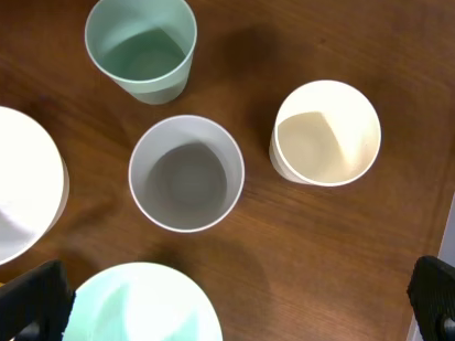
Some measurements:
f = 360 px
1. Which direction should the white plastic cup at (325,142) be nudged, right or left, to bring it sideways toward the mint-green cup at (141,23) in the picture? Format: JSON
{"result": "left"}
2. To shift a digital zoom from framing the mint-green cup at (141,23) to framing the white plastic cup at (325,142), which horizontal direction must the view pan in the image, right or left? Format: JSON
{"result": "right"}
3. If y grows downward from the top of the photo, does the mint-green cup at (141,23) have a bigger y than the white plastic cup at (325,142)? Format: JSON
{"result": "no"}
